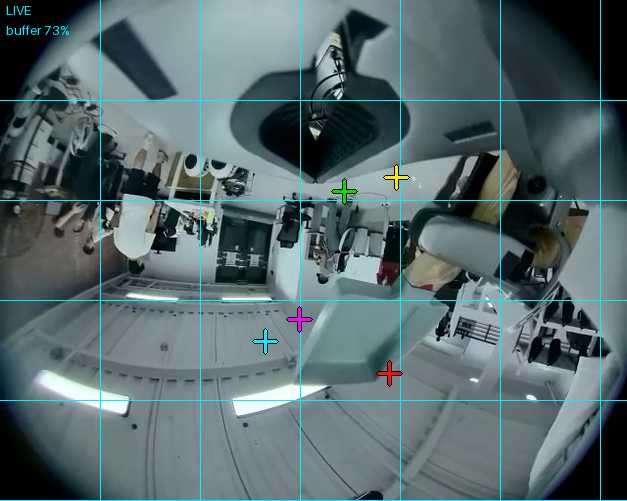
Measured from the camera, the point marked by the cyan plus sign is 2.34 m away.
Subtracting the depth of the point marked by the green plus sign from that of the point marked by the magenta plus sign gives 1.02 m.
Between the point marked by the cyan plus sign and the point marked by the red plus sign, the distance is 2.17 m.
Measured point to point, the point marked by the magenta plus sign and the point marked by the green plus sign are 2.94 m apart.
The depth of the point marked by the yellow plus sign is 1.62 m.
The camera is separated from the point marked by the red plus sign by 1.83 m.
